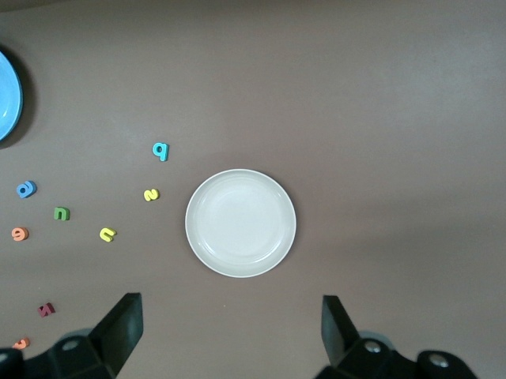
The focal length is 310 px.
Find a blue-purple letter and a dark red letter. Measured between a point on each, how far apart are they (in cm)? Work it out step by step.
Blue-purple letter: at (26, 188), depth ≈ 57.4 cm
Dark red letter: at (45, 309), depth ≈ 60.3 cm
Difference across the image ≈ 24.1 cm
Depth difference = 60.3 − 57.4 = 2.9 cm
Straight-line distance = √(difference across the image² + depth difference²) = √(24.1² + 2.9²) = 24.3 cm
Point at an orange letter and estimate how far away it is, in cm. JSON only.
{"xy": [20, 233], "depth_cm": 58.5}
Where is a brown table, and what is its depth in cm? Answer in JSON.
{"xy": [379, 95], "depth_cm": 53.7}
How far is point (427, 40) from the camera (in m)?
0.52
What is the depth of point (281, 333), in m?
0.60
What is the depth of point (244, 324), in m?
0.60
